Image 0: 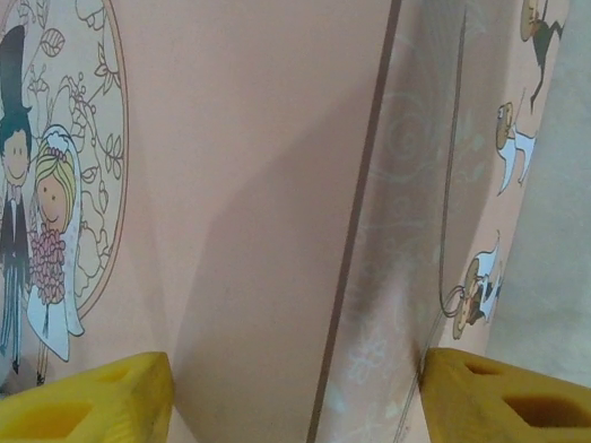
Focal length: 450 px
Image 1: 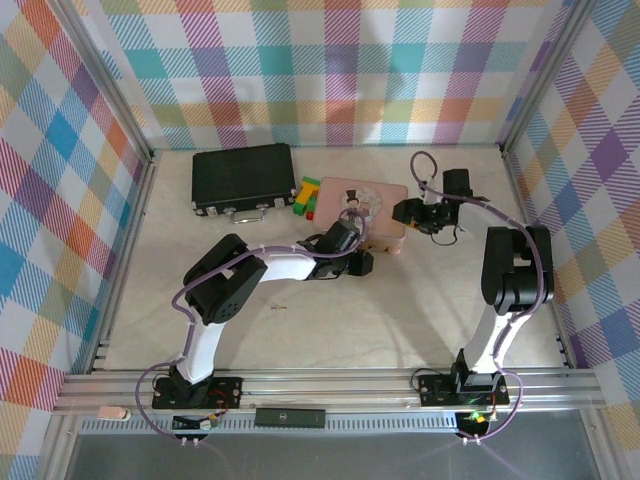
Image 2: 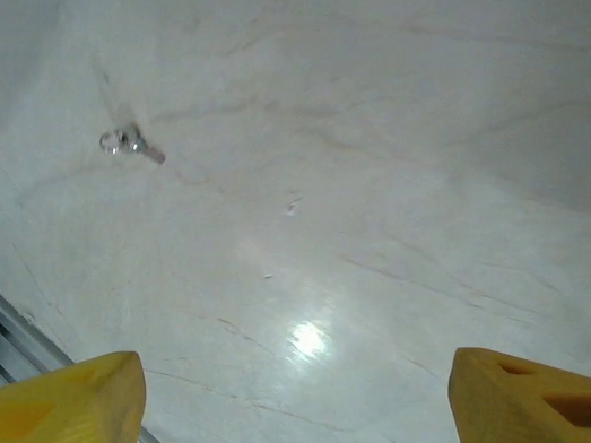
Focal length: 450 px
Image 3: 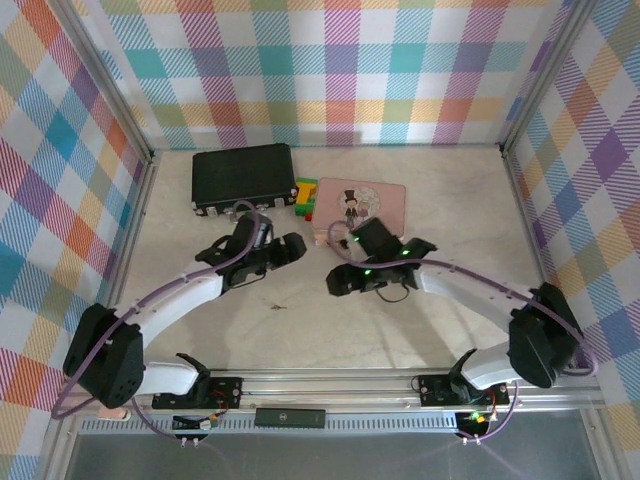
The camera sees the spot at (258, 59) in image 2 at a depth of 8.1 inches.
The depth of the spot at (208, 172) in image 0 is 3.5 inches.
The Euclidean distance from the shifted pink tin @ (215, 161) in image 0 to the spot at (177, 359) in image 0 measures 1.7 inches.
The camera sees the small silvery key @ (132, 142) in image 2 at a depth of 9.6 inches.
